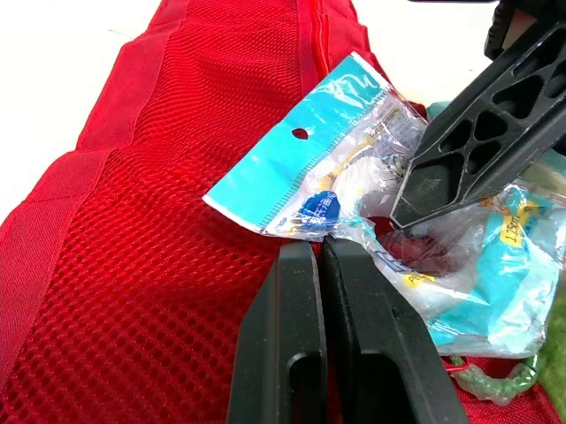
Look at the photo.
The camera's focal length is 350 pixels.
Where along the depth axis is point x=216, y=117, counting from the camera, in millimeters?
164 millimeters.
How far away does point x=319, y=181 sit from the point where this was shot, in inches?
4.1 inches.
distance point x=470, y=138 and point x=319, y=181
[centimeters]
4.4 centimeters.
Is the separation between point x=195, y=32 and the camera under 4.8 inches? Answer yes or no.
No.
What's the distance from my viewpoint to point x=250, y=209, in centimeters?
10.2 centimeters.
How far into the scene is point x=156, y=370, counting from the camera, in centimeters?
9.0 centimeters.
